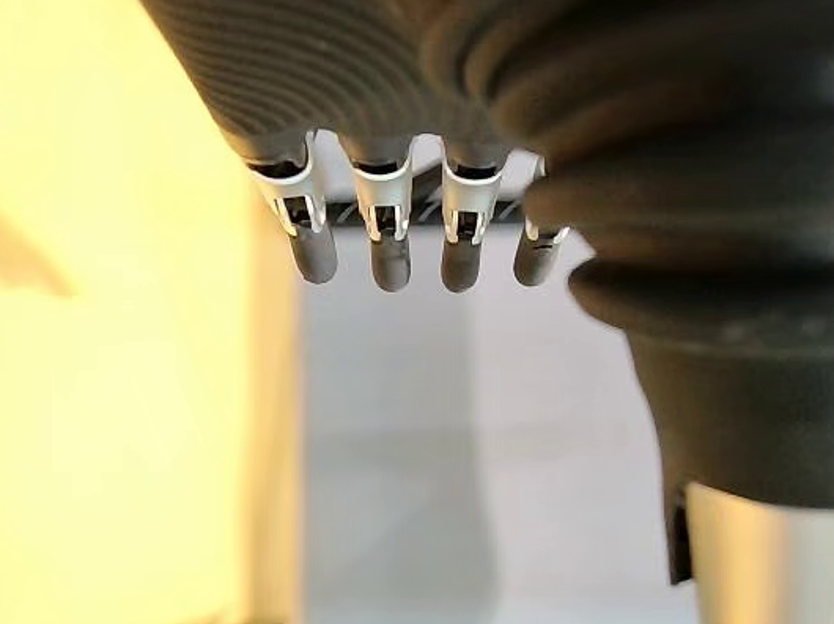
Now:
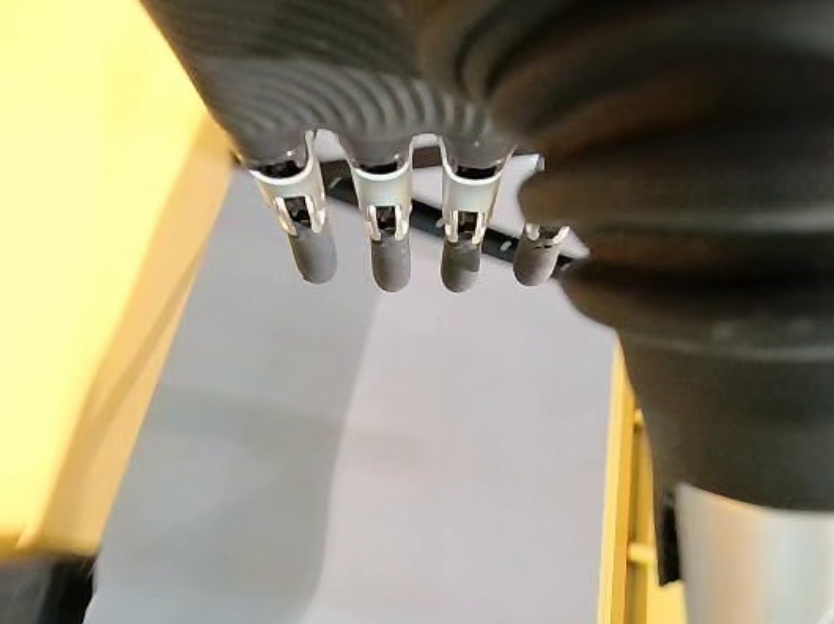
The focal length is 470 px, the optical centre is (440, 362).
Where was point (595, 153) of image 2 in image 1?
on the gripper
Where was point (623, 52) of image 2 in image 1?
on the gripper
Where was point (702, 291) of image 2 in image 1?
on the gripper
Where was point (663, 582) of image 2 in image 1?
on the gripper
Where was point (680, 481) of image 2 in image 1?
on the gripper
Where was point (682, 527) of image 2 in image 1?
on the gripper
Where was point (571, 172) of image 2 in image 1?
on the gripper
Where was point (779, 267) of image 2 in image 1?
on the gripper
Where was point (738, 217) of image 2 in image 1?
on the gripper
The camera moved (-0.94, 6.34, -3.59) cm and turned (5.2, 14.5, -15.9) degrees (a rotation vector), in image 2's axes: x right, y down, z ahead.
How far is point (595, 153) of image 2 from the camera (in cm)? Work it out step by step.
Same point in image 1: it moves with the camera, so can't triangulate
Depth by eye ≈ 5.8 cm
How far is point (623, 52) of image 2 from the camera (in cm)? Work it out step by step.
Same point in image 1: it moves with the camera, so can't triangulate
Depth by eye ≈ 4.9 cm
